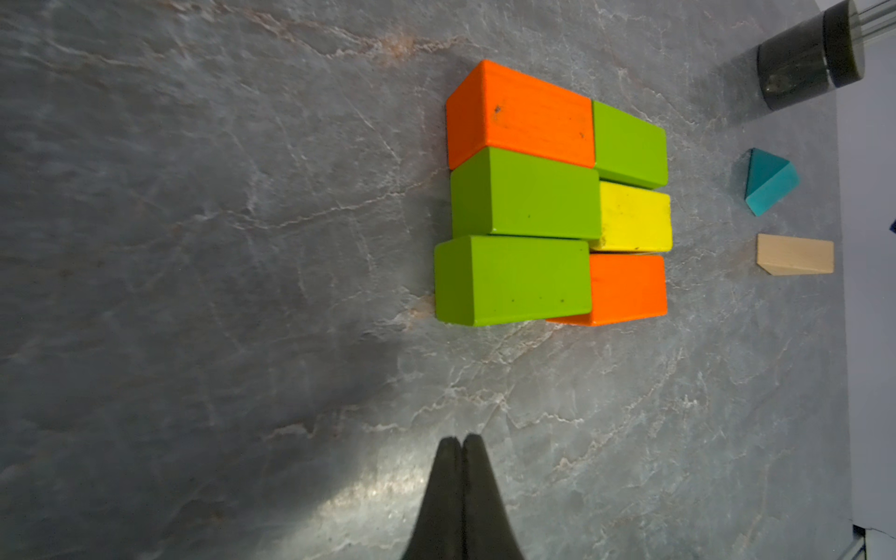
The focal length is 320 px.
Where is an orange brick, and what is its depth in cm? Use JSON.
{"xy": [511, 111], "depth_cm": 11.7}
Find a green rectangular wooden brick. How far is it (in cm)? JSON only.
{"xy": [514, 193], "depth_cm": 11.7}
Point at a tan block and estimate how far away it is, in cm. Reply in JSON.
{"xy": [785, 255], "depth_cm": 29.1}
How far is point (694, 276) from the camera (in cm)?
23.8
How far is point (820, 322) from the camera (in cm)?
38.4
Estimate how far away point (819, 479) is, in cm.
35.7
